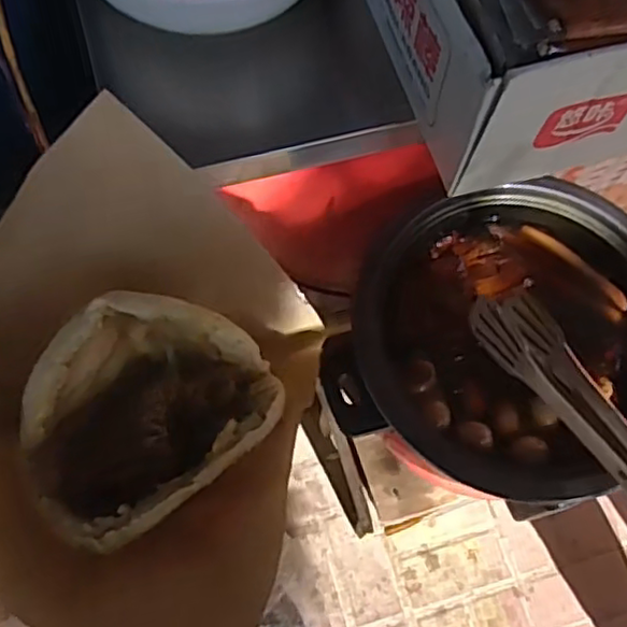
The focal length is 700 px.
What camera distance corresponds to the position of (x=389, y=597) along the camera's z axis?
1.148 m

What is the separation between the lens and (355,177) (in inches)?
26.89

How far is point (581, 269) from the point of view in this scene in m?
0.740

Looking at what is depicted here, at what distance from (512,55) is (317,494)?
94.9cm

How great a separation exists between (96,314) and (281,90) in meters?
0.336

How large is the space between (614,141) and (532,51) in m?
0.115

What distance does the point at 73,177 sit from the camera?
0.322m

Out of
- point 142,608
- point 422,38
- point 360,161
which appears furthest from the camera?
point 360,161

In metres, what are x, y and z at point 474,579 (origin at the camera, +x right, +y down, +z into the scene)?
(0.271, 0.446, 1.176)

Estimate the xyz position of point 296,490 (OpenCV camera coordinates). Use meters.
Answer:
(-0.031, 0.309, 1.219)

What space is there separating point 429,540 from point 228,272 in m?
0.936

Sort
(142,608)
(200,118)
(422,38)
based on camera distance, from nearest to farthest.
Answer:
(142,608), (422,38), (200,118)

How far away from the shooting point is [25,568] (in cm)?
28.4

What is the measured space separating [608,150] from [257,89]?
0.898 feet

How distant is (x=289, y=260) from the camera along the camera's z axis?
2.847 ft

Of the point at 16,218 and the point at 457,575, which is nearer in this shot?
the point at 16,218

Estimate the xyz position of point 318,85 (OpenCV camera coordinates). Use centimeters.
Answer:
(0.4, -19.2, 58.8)

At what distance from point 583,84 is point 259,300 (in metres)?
0.225

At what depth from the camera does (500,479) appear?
0.632 m

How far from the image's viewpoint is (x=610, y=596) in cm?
117.8

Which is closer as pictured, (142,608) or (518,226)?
(142,608)

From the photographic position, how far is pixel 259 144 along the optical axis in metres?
0.599

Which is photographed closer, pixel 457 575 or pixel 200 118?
pixel 200 118
